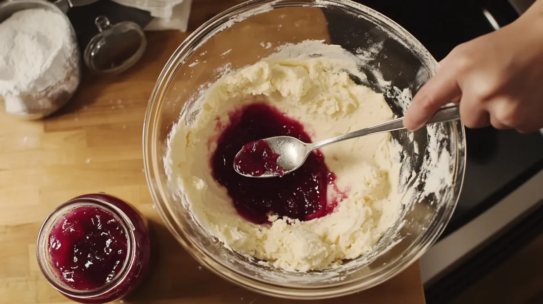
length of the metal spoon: 0.201 m
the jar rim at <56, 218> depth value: 0.476 m
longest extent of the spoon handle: 0.119 m
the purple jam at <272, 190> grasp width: 0.116 m
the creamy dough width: 0.196 m
